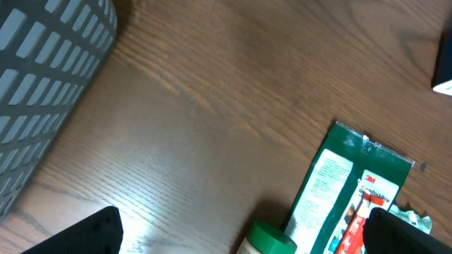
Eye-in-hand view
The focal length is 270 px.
In this image, is the round green plastic lid less than 50 centimeters from the tips of the fingers?
yes
